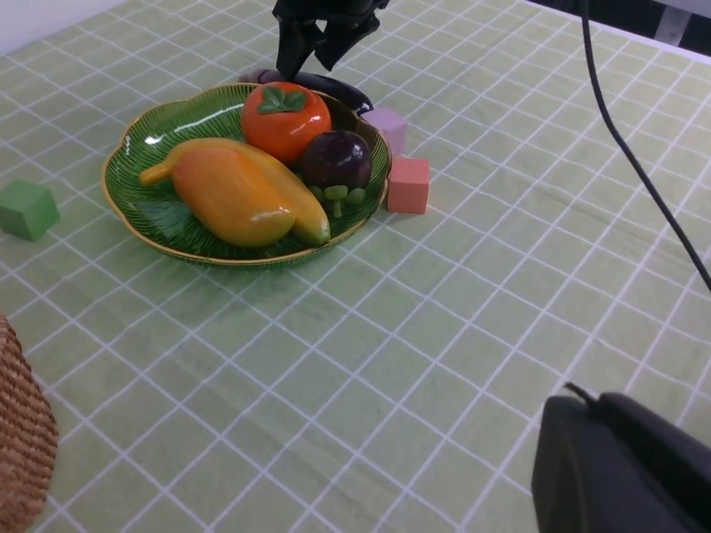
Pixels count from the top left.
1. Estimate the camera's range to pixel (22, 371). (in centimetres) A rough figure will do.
35 cm
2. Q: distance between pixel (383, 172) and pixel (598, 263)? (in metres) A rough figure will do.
0.19 m
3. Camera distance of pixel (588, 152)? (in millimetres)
667 mm
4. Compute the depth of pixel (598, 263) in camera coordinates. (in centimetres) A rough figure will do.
56 cm
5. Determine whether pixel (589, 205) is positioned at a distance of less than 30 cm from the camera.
no
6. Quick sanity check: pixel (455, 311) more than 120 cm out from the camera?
no
